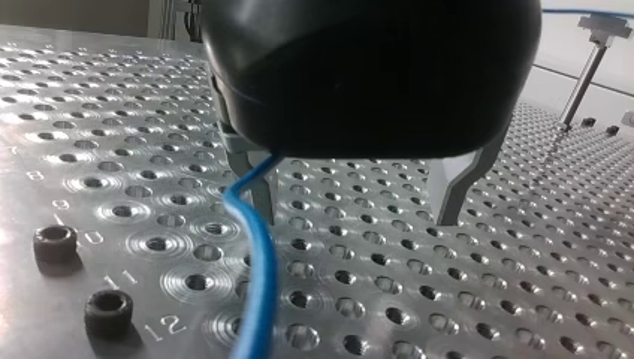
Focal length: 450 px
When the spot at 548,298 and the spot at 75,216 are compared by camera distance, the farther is the spot at 548,298.
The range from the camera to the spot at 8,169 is 14.7 cm.
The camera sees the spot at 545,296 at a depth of 16.2 cm.
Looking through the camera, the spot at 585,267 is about 19.3 cm away.
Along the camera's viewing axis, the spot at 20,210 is 13.0 cm out.
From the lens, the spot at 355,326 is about 12.2 cm away.
